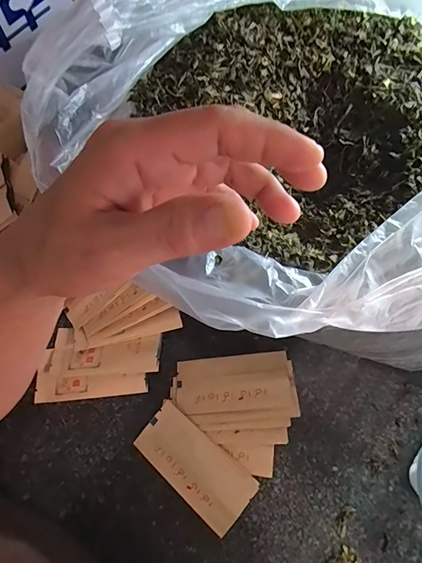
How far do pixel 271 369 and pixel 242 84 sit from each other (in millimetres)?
253

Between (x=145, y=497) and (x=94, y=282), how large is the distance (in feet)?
0.841

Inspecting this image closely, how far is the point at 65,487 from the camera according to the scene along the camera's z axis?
31.7cm

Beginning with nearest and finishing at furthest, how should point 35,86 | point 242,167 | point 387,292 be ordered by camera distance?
point 242,167 < point 387,292 < point 35,86

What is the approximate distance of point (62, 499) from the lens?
31.4 centimetres

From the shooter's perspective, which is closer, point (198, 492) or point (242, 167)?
point (242, 167)

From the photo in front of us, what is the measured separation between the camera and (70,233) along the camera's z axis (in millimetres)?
140

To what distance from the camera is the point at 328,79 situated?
316 millimetres

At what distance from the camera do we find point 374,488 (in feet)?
1.056

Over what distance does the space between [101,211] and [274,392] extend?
24.3cm

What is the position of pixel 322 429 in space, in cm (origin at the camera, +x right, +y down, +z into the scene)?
(10.7, 14.3, 34.2)

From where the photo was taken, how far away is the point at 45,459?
1.070 ft

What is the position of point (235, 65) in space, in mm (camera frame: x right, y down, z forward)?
(20, -178, 291)

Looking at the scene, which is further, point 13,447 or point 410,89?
point 13,447

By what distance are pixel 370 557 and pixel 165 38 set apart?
0.466 m

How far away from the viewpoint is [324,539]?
1.006 ft

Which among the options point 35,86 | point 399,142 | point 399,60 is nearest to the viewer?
point 35,86

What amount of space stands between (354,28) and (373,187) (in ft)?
0.532

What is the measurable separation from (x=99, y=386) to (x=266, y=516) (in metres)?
0.192

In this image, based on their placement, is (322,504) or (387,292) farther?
(322,504)

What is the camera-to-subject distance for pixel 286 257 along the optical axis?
0.880 ft

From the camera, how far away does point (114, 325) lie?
35.9cm

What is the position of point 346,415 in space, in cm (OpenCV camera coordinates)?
(13.2, 13.1, 34.6)
